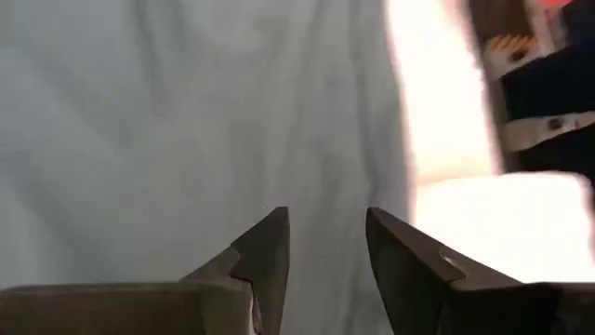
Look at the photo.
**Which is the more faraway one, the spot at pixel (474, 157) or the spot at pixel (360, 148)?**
The spot at pixel (474, 157).

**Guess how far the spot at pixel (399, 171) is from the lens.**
Roughly 215 mm.

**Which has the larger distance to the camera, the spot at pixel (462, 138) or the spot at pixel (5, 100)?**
The spot at pixel (462, 138).

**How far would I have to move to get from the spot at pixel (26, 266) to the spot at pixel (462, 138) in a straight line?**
Roughly 288 mm.

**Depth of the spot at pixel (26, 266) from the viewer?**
Roughly 143 mm.

